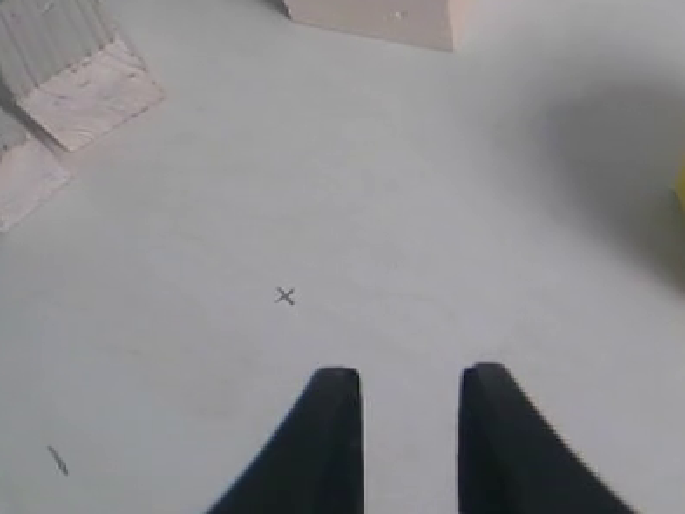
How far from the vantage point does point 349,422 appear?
0.102m

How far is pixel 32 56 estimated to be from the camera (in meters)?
0.359

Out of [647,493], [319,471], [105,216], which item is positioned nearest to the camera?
[319,471]

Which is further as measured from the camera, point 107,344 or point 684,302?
point 107,344

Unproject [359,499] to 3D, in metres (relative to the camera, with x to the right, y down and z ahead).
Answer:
(0.002, 0.031, 0.113)

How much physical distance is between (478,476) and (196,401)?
0.858 feet

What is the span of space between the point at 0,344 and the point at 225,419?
105 millimetres

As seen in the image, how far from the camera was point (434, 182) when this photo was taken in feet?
1.177

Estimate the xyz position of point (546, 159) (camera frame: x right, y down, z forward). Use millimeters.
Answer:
(85, -41, 352)

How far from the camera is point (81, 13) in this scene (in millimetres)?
361

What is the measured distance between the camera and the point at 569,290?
332 millimetres

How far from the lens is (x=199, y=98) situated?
15.59 inches

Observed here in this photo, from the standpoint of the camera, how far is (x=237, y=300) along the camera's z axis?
35.9 centimetres

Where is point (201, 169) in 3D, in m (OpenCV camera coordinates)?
(-0.062, -0.039, 0.384)

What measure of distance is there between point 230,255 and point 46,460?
0.346 feet

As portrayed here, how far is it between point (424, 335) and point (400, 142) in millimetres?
86

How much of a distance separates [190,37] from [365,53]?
0.086 metres

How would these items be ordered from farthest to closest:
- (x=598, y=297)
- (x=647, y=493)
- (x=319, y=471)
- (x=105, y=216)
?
(x=105, y=216), (x=598, y=297), (x=647, y=493), (x=319, y=471)

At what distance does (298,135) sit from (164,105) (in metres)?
0.067

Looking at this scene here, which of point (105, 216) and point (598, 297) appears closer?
point (598, 297)

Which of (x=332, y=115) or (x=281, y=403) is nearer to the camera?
(x=281, y=403)

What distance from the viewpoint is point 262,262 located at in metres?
0.363

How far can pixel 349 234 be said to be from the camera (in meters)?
0.359
